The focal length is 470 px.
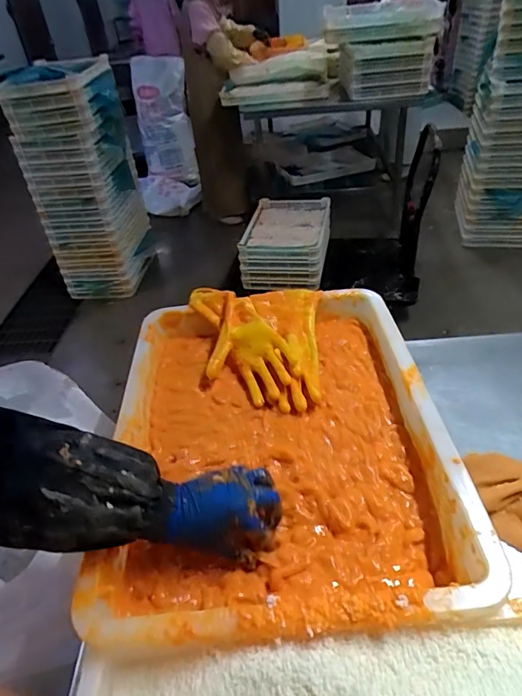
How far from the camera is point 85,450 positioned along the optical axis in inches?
16.63

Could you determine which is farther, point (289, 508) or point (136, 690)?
point (289, 508)

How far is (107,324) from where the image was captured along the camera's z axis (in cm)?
211.8

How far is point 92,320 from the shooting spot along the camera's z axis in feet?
6.841

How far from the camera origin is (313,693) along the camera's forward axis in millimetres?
361

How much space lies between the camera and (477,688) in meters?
0.362

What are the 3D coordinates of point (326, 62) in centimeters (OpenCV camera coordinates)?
(34.5, -151.4, 247.8)

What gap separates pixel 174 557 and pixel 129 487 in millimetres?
119

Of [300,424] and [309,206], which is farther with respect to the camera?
[309,206]

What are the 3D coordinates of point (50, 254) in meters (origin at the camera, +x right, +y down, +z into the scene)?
(-0.891, -0.395, 1.979)

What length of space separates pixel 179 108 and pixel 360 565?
2307 mm

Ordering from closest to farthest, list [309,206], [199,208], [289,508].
1. [289,508]
2. [309,206]
3. [199,208]

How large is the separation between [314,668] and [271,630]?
0.143ft

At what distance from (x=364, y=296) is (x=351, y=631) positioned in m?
0.520

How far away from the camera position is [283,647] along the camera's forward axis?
388mm

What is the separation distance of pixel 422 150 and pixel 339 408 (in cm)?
227.2

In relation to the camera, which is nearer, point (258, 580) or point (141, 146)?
point (258, 580)

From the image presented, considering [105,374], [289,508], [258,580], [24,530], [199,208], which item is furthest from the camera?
[199,208]

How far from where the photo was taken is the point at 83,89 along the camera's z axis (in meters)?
1.491

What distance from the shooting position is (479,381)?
0.827 metres

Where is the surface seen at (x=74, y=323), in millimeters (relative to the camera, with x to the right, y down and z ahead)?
(-806, -107, 2023)

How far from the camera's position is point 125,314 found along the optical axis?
7.199 ft

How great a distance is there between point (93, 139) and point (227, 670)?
170.0cm
